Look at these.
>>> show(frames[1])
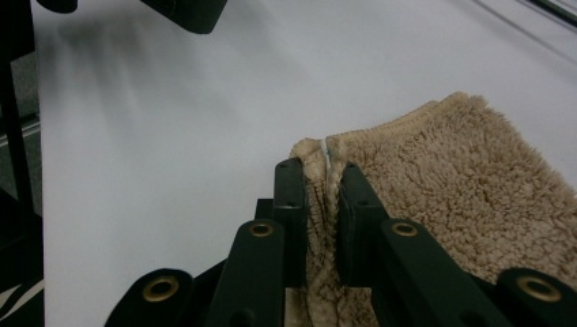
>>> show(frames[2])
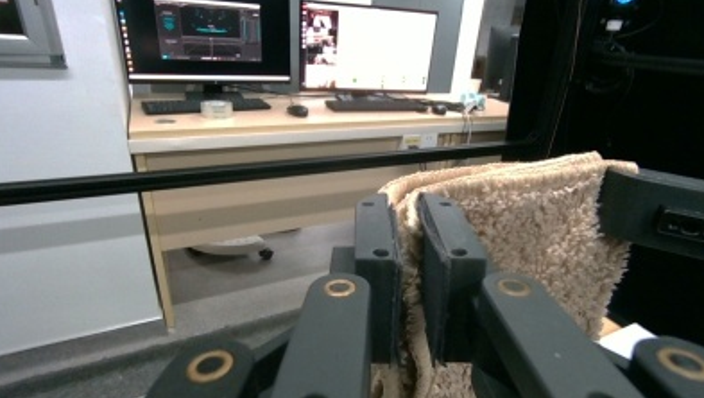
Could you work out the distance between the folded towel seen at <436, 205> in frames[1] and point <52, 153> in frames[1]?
19.9 cm.
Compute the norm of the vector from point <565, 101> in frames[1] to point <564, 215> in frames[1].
9.9 cm.
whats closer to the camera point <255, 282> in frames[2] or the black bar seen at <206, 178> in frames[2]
The black bar seen at <206, 178> in frames[2].
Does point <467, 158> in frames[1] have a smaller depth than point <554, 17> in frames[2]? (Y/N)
Y.
